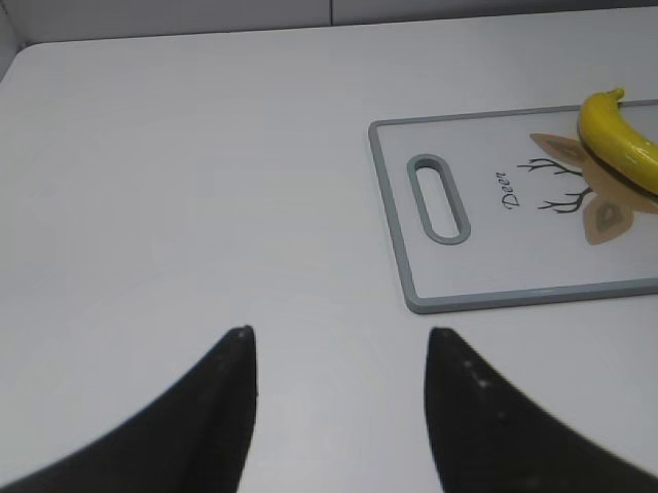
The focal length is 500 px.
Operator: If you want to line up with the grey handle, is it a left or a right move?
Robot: right
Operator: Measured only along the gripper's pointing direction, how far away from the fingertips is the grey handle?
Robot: 37.8 centimeters
